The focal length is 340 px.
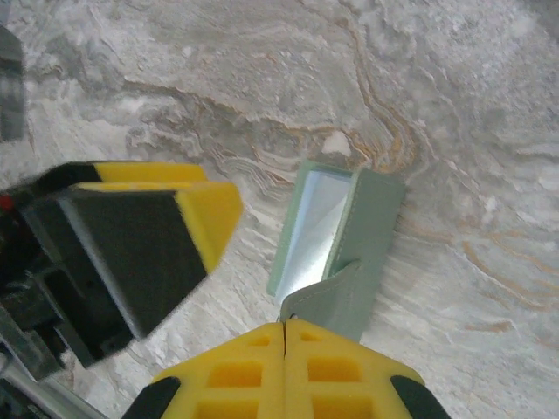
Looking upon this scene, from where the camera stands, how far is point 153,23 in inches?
13.53

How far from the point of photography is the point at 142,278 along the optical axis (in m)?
0.120

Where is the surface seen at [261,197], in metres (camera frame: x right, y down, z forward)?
(-0.015, -0.010, 0.271)

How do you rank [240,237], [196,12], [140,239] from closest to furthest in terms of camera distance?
[140,239]
[240,237]
[196,12]

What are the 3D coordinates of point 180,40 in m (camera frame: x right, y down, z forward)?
(-0.096, -0.162, 0.324)

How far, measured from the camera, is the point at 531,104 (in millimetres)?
194

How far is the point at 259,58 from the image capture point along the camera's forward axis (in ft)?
0.922

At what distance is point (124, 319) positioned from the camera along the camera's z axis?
12.2 cm

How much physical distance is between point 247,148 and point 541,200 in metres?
0.200

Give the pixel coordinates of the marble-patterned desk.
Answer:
(454, 105)

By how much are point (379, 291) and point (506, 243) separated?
7.9 centimetres

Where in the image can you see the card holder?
(371, 227)

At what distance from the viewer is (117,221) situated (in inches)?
4.43

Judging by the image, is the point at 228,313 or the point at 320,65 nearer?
the point at 320,65

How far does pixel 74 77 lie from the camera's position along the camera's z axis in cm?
39.9

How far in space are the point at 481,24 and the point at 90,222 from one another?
0.241 meters

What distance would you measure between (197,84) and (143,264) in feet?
0.771

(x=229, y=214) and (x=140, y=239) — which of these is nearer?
(x=140, y=239)

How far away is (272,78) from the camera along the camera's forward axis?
10.79 inches
